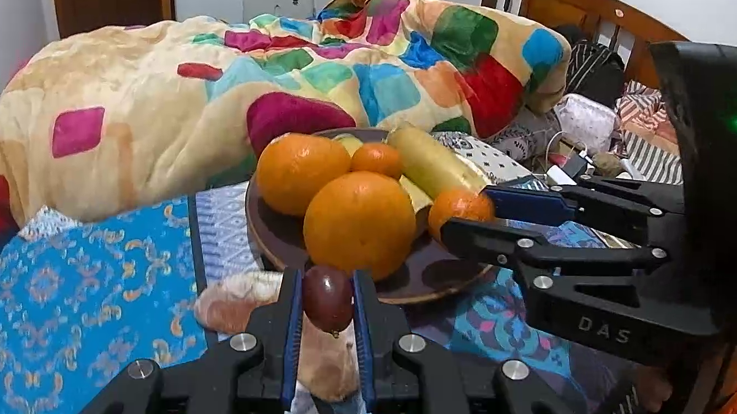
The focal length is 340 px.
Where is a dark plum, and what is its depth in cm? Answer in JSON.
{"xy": [327, 298], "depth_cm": 10.9}
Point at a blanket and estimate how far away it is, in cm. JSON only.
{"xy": [152, 124], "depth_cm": 41.6}
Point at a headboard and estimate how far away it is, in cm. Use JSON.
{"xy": [576, 3], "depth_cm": 93.2}
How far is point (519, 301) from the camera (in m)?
0.19
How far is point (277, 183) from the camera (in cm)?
20.7
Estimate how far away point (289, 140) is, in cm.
21.6
